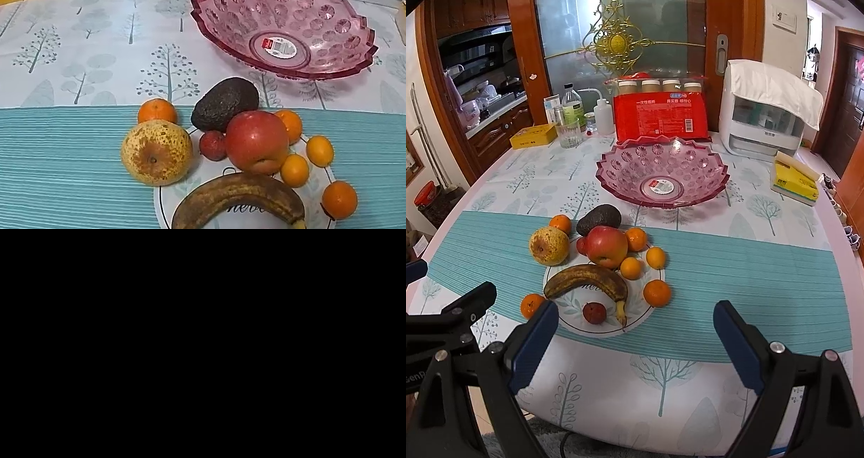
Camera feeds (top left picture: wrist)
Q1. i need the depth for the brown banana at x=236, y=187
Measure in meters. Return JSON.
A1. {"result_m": 0.293}

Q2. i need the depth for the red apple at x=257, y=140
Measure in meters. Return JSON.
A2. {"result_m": 0.293}

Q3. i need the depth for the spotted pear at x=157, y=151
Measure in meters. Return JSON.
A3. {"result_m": 0.299}

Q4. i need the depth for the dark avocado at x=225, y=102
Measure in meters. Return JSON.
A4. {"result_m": 0.333}

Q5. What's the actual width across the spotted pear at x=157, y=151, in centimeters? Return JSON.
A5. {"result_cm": 7.1}

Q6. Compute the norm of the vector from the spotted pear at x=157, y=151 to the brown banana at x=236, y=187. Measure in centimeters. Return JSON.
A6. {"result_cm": 8.3}

